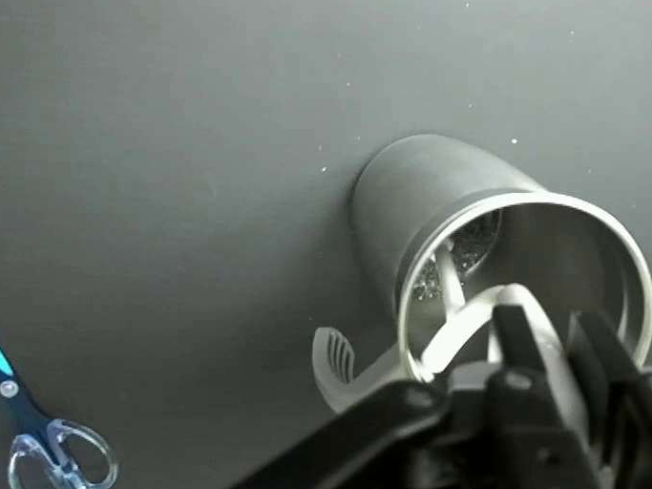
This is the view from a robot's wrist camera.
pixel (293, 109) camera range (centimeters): 43.2
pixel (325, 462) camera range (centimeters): 10.2
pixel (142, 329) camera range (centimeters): 45.5
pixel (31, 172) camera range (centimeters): 43.5
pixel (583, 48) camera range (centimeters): 42.9
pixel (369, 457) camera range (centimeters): 10.3
